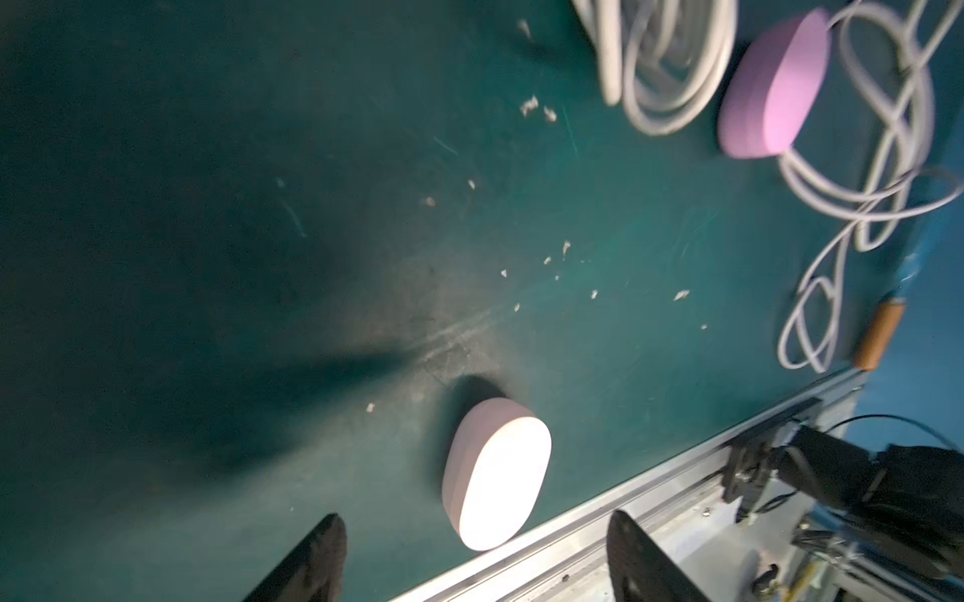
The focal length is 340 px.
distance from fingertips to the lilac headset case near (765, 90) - 22 centimeters
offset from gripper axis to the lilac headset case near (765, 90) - right: 14 centimeters, up: 11 centimeters
